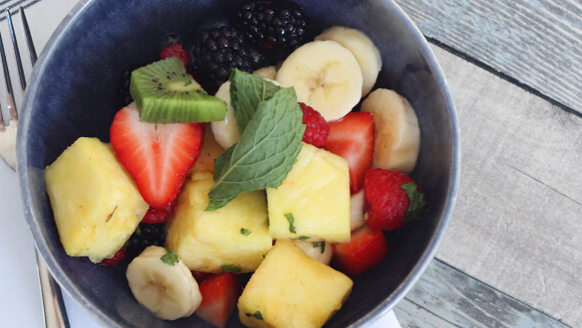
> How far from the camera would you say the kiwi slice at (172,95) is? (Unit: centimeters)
It's about 28.4 centimeters away.
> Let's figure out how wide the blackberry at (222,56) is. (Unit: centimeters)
The blackberry at (222,56): about 2.1 centimeters.
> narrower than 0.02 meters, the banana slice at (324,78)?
no
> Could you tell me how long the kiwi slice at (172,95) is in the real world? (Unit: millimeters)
It measures roughly 36 millimeters.
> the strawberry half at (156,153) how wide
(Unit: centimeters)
About 3.5 centimeters across.
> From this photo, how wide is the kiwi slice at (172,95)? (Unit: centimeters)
2.2 centimeters, roughly.
